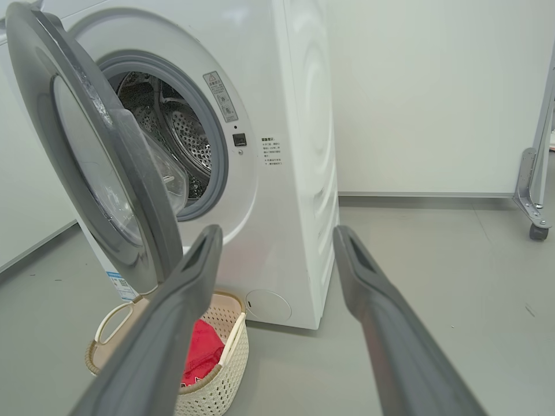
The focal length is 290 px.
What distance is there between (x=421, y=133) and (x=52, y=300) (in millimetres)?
1296

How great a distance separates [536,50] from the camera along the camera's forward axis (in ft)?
2.382

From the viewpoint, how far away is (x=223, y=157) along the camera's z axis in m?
0.495

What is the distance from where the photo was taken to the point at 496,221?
90.6 centimetres

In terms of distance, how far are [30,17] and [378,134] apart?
0.876 meters

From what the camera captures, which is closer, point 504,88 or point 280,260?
point 280,260

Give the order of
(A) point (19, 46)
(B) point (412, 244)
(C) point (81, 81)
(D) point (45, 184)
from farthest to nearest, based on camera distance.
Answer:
1. (D) point (45, 184)
2. (B) point (412, 244)
3. (A) point (19, 46)
4. (C) point (81, 81)

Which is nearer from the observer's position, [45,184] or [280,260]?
[280,260]

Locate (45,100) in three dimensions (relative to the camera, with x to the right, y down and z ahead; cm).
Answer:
(-41.2, -19.3, 49.0)

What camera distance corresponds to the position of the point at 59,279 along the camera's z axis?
0.972 meters

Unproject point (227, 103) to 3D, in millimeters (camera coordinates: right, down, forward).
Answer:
(-79, -163, 454)

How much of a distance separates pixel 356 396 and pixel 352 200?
2.574ft

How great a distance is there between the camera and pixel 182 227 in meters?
0.591

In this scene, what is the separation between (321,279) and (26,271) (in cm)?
121.3

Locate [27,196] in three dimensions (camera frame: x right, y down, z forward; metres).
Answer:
(-0.978, -0.049, 1.047)

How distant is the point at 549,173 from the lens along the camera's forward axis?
1.133 metres

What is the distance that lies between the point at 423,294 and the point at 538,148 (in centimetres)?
53.9

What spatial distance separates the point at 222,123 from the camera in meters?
0.472

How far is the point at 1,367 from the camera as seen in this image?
63.1 centimetres

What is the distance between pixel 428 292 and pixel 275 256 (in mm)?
421

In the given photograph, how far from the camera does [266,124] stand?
1.425ft

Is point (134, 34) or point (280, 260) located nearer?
point (134, 34)

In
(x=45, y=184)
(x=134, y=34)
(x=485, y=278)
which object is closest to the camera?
(x=134, y=34)
